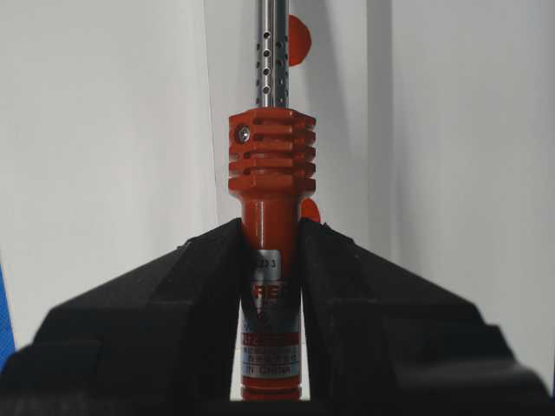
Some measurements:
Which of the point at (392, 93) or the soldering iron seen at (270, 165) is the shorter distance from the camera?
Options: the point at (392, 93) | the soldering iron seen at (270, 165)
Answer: the soldering iron seen at (270, 165)
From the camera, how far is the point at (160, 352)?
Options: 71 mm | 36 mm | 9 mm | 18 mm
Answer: 71 mm
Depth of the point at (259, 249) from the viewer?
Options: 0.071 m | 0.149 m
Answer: 0.149 m
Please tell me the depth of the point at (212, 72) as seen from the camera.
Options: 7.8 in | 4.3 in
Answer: 7.8 in
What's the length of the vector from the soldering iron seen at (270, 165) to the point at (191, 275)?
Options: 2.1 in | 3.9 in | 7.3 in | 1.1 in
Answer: 2.1 in
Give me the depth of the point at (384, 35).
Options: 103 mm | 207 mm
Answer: 207 mm
